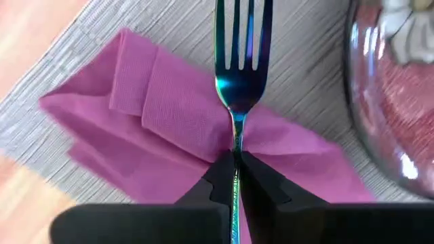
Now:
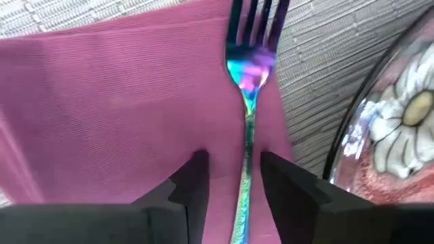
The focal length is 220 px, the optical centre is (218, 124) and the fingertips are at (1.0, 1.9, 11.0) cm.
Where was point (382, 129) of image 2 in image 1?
[392, 23]
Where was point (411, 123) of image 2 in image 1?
[424, 5]
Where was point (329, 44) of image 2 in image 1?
out of view
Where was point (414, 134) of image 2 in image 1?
[429, 17]
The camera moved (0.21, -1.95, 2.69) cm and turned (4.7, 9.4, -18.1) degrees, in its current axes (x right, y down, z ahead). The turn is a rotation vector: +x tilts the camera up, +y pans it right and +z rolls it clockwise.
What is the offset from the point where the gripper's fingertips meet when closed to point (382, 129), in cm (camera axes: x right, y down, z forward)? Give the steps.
In image 1: (392, 23)
Lens distortion: small
Corrected for the turn = (392, 23) rotated by (-4.7, -9.4, 18.1) degrees = (353, 99)
Shift in y = 99 − 129 = -30 px
Pixels from centre = 99 − 124 = -25 px
Depth = (focal length × move down − pixels from centre × move ahead) ÷ shift = (220 × (-1.95) − (-25) × 2.69) ÷ (-30) = (-429 − (-67.25)) ÷ (-30) = -361.75 ÷ (-30) = 12.1 cm
Right of the camera = (x − centre x) × depth ÷ focal length = (382 − 218) × 12.1 ÷ 220 = 9.0 cm
Down from the camera = (y − centre y) × depth ÷ focal length = (129 − 124) × 12.1 ÷ 220 = 0.3 cm
Offset = (right, down, depth) − fingertips = (9.0, 0.3, 12.1) − (1.0, 1.9, 11.0) = (8.0, -1.6, 1.1) cm
Between the fingers? no
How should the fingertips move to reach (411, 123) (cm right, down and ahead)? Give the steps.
In image 1: (424, 5)
Lens distortion: small
Corrected for the turn = (424, 5) rotated by (-4.7, -9.4, 18.1) degrees = (380, 94)
Shift in x = 380 − 411 = -31 px
Pixels from centre = 380 − 218 = 162 px
Depth = (focal length × move right − pixels from centre × move ahead) ÷ shift = (220 × 0.21 − 162 × 2.69) ÷ (-31) = (46.2 − 435.78) ÷ (-31) = -389.58 ÷ (-31) = 12.6 cm
Right of the camera ≈ 11.2 cm
Down from the camera ≈ -0.1 cm
Offset = (right, down, depth) − fingertips = (11.2, -0.1, 12.6) − (1.0, 1.9, 11.0) = (10.2, -2.0, 1.6) cm
Between the fingers? no
